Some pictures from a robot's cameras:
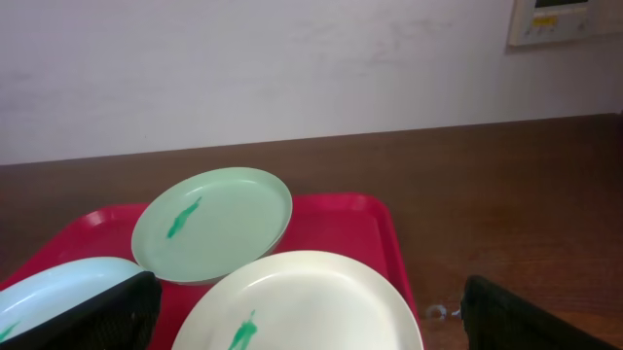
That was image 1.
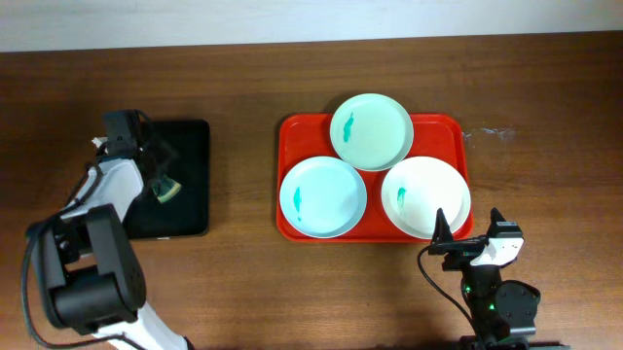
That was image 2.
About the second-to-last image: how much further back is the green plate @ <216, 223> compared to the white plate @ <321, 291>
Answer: approx. 101 millimeters
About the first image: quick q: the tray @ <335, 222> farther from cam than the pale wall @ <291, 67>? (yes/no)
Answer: no
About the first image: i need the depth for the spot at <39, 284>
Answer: approx. 323 millimeters
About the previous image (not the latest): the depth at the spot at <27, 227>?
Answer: approx. 449 millimeters
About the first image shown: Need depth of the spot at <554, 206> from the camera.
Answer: approx. 370 millimeters
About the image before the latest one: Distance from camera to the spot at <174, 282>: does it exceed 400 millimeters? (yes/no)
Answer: no
